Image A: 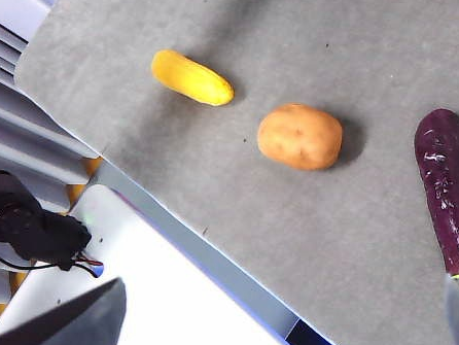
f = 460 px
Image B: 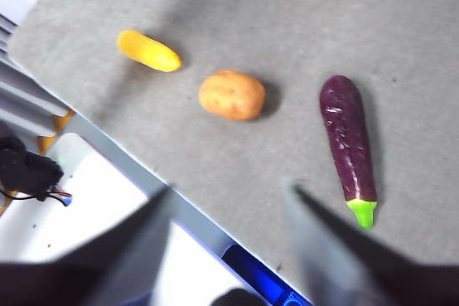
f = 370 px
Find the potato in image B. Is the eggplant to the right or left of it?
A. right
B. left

A. right

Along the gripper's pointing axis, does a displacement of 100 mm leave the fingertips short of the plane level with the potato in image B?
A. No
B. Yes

B. Yes

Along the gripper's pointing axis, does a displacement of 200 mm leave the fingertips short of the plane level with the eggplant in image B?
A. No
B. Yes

B. Yes

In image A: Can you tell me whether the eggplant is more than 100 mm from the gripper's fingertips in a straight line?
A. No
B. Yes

B. Yes

